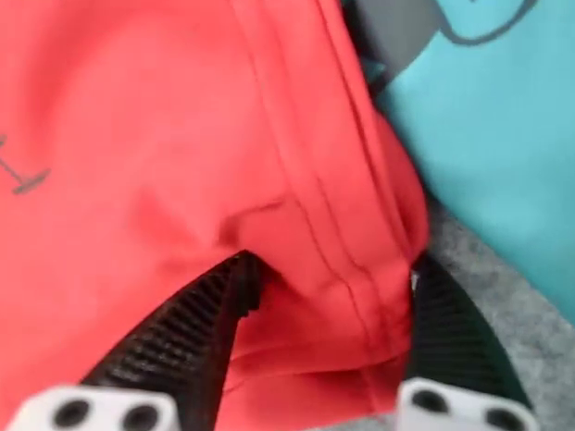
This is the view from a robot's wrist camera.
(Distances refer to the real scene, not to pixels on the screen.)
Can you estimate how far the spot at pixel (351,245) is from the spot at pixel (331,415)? I'd say 5.6 cm.
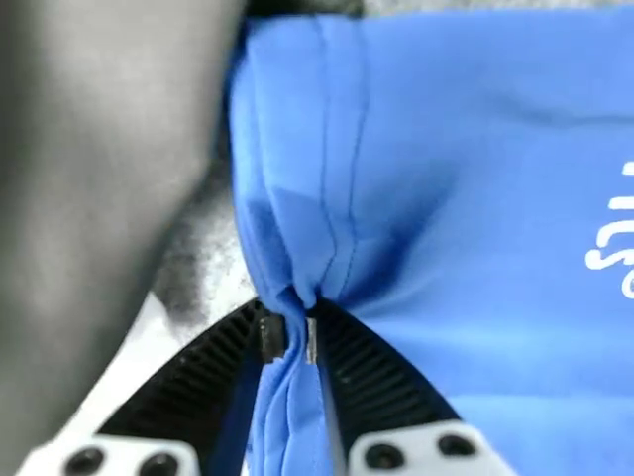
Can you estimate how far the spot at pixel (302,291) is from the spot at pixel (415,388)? I'd say 3.3 cm.
